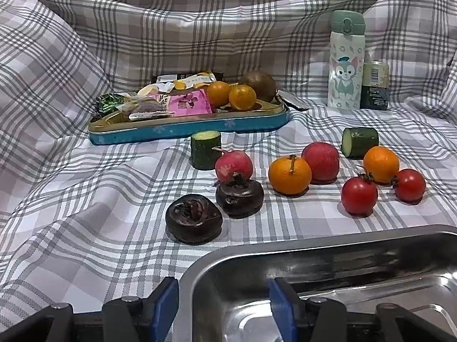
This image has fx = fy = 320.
How wide is the orange, so I know how far to open the claw?
(A) 3.1 inches (B) 1.6 inches
B
Distance from camera: which is greater, the red apple-like fruit or the small can?
(A) the small can (B) the red apple-like fruit
A
Which has the larger distance to the camera, the steel pan or the teal tray?
(A) the steel pan (B) the teal tray
B
which one is more distant the checked cloth or the cartoon bottle
(A) the cartoon bottle (B) the checked cloth
A
What's the straight distance from the checked cloth at (21,170) over to the orange at (289,174)?
(A) 33.0 inches (B) 13.4 inches (C) 51.9 inches (D) 21.0 inches
B
